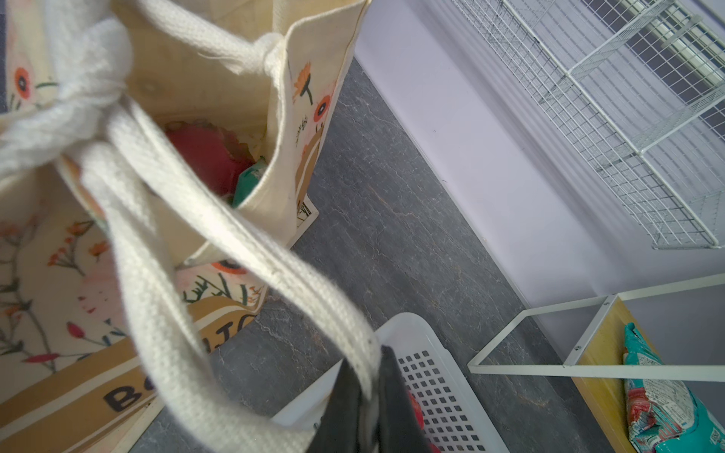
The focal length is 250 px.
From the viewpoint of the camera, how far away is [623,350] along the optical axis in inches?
13.04

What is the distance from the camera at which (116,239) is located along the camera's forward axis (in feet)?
0.221

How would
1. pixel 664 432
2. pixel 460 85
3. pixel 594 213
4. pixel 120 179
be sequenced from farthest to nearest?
pixel 460 85
pixel 594 213
pixel 664 432
pixel 120 179

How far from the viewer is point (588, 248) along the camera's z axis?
46.0 centimetres

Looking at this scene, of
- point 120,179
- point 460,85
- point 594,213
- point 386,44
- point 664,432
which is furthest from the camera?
point 386,44

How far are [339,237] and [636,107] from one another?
47.2cm

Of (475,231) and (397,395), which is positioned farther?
(475,231)

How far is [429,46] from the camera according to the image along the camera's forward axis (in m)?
0.557

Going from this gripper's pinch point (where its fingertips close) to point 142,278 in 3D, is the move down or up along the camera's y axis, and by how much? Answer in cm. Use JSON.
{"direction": "up", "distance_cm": 3.5}

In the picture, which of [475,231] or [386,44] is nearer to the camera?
[475,231]

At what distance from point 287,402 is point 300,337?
0.065 m

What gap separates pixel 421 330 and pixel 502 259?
14.45 inches

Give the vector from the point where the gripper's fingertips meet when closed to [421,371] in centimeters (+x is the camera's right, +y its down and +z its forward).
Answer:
(6.7, 12.0, 20.8)

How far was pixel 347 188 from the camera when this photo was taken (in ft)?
1.554

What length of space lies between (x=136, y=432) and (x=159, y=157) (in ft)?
1.000

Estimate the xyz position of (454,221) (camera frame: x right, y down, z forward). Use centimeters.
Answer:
(19.5, 0.7, 56.0)

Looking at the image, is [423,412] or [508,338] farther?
[508,338]

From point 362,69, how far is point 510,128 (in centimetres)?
40.0

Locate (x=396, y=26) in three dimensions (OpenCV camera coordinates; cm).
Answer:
(7.0, -42.3, 59.9)

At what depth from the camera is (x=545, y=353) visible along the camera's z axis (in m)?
0.501

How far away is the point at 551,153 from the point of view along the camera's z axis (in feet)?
1.510

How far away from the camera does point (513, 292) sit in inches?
21.23

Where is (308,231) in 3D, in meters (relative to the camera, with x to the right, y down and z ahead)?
(-0.091, 0.021, 0.400)

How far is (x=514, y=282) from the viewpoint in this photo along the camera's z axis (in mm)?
553

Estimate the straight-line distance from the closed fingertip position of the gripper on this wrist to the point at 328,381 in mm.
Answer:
162

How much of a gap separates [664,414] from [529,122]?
0.413 meters

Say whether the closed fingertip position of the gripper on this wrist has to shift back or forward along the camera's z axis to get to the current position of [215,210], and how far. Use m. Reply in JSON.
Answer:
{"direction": "back", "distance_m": 0.021}
